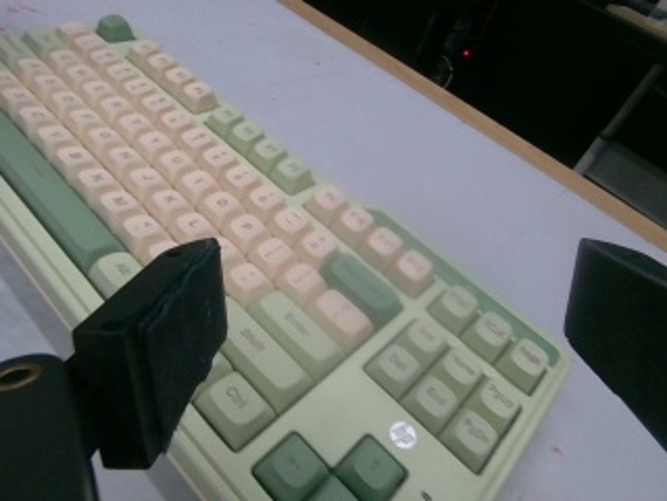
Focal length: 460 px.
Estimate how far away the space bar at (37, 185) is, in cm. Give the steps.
Actual size ~ 1.7 cm
Edge pixels: (23, 198), (54, 171)
Apparent size = sqrt((54 - 23)**2 + (198 - 171)**2) = 41 px
Distance from the camera = focal length * actual size / apparent size = 460 * 1.7 / 41 = 19.1 cm
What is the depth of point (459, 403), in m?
0.179
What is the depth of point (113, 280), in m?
0.172
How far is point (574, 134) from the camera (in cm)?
159.9
